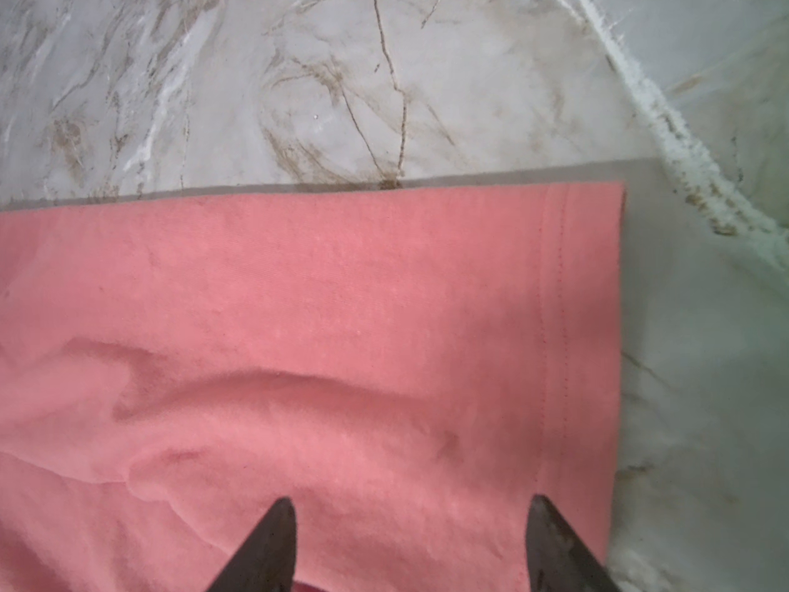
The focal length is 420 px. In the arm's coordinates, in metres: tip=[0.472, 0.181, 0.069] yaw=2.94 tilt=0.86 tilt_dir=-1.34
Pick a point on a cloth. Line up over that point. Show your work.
Cloth: at (114, 372)
Spot straight below the gripper: (464, 490)
Offset right in the image ≈ -0.176 m
Offset up in the image ≈ 0.041 m
Image right, in the arm's axes = (cos(yaw), sin(yaw)) = (cos(2.94), sin(2.94)) = (-0.980, 0.200)
Image up, in the arm's axes = (-sin(yaw), cos(yaw)) = (-0.200, -0.980)
Move = offset right · image right + offset up · image up = -0.176 · (-0.980, 0.200) + 0.041 · (-0.200, -0.980) = (0.164, -0.075) m
New position = tip + move = (0.472, 0.181) + (0.164, -0.075) = (0.636, 0.106) m
Length of the move = √(0.164² + (-0.075)²) = 0.180 m
Lined up already (within 0.02 m)? 0.180 ≥ 0.02, so no
